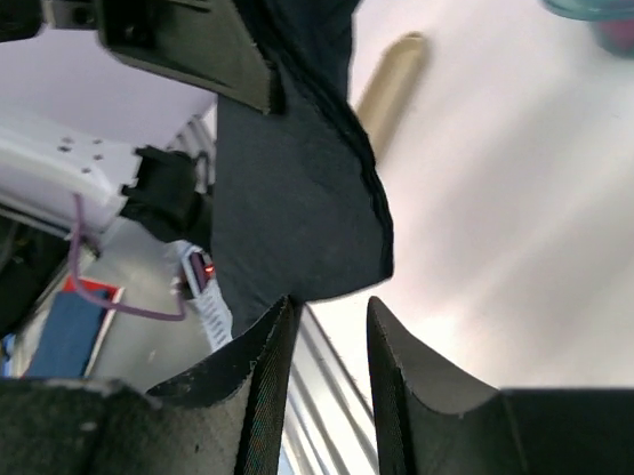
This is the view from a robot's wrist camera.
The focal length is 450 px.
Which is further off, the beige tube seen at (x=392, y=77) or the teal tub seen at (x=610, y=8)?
the beige tube

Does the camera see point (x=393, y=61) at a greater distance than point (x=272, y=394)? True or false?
true

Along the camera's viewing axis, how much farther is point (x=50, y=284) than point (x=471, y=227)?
approx. 50.8 centimetres

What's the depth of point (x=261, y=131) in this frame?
approx. 13.5 centimetres

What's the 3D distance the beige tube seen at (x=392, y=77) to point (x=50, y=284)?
approx. 76.1 centimetres

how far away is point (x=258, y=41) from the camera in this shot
approx. 12.2 centimetres

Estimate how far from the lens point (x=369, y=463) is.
approx. 34.8 centimetres

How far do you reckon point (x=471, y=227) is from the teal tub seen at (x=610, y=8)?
approx. 17.8 centimetres

